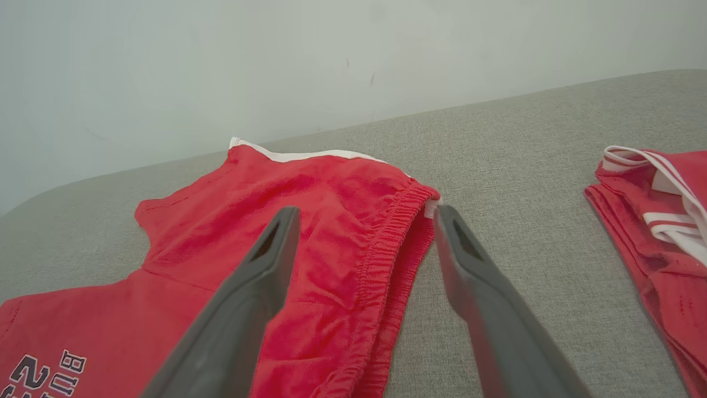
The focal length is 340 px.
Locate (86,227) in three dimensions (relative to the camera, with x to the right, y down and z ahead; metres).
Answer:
(-0.283, 0.031, 0.374)

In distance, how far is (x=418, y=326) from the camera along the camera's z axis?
0.186 meters

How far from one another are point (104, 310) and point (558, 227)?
31.5 cm

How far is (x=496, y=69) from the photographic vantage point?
50.4 centimetres

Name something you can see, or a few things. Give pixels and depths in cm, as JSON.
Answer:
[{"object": "shorts", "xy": [213, 236], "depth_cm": 28.2}]

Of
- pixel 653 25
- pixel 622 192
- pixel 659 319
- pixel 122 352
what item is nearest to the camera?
pixel 659 319

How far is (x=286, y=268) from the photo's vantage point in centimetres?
9.1

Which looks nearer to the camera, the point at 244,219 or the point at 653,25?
the point at 244,219

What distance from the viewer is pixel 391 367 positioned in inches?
6.93

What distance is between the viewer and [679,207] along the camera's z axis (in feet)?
0.574

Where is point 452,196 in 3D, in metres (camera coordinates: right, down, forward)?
(0.076, -0.002, 0.254)

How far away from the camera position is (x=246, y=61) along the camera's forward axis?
1.785ft

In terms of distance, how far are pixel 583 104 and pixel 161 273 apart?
40.7cm

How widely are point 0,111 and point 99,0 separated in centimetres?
36.6

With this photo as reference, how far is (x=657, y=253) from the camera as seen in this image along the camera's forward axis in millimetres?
159

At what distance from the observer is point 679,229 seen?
162mm

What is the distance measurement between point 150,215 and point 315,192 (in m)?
0.168
